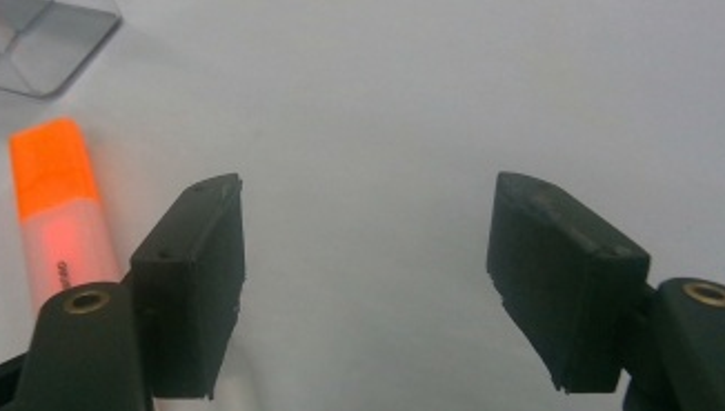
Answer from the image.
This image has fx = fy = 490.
In terms of distance to the camera, between the orange highlighter at (65, 201) and the point at (221, 258) the larger belongs to the orange highlighter at (65, 201).
In terms of distance to the camera, between the point at (101, 198) and the point at (203, 225) the larger belongs to the point at (101, 198).
In terms of distance to the camera, between the point at (443, 314) and the point at (697, 21) the larger belongs to the point at (697, 21).
In terms of distance to the camera, between the point at (290, 272) and the point at (563, 221) the larger belongs to the point at (290, 272).
The point at (443, 314) and the orange highlighter at (65, 201) sit about thirteen centimetres from each other.
Measured in 3D, the distance from the point at (290, 272) to the point at (101, 198) is eight centimetres.
